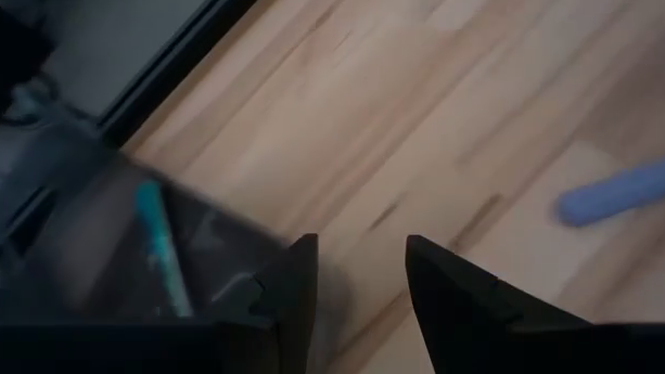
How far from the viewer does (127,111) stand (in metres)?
0.280

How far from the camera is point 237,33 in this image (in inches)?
11.39

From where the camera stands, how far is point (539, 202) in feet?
0.607

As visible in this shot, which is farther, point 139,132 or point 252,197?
point 139,132

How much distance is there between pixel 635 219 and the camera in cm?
17.0

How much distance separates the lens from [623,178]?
17.3 cm

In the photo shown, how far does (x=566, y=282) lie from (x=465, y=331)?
5.40 inches

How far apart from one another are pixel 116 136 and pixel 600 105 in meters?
0.335

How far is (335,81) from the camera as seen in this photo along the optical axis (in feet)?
0.808

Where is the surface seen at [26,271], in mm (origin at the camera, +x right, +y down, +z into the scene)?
(-231, 64, 264)

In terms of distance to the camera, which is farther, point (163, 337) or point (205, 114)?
point (205, 114)

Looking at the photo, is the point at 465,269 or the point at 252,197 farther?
the point at 252,197

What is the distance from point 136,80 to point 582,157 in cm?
31.4

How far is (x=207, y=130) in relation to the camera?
268mm

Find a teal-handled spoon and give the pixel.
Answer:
(160, 249)

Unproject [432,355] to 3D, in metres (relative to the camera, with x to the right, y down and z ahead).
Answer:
(0.025, 0.042, 0.086)

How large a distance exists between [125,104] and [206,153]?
0.278 feet

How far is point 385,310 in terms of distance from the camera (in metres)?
0.192
